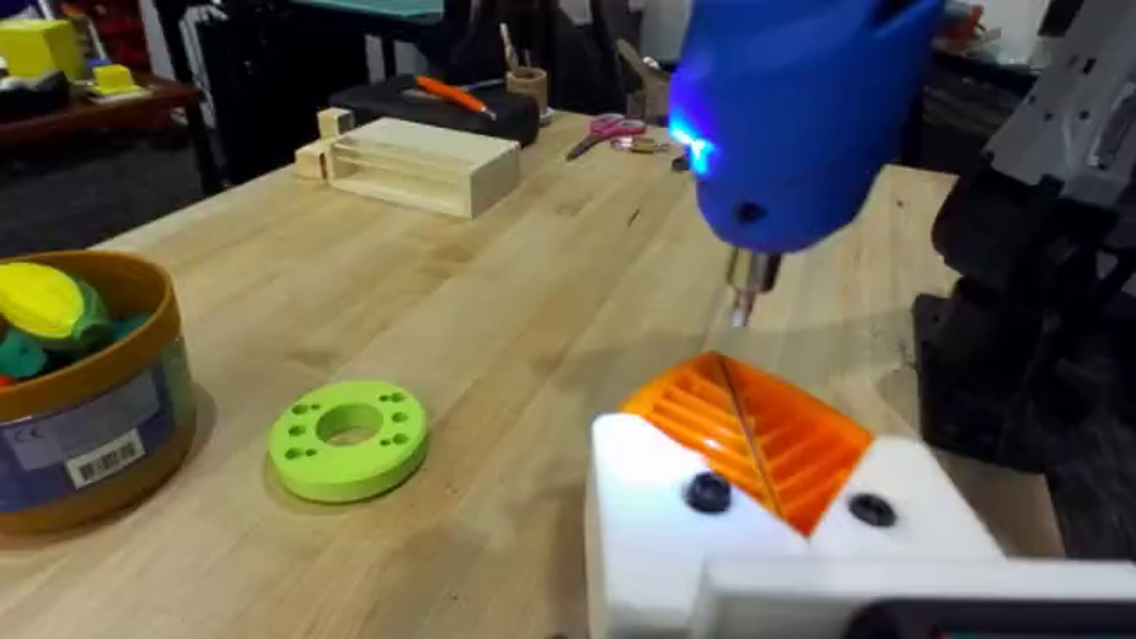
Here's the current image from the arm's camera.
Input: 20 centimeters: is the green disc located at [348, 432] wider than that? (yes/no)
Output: no
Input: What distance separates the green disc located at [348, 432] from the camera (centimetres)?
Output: It's 39.5 centimeters away.
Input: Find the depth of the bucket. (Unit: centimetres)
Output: Approximately 30.3 centimeters.
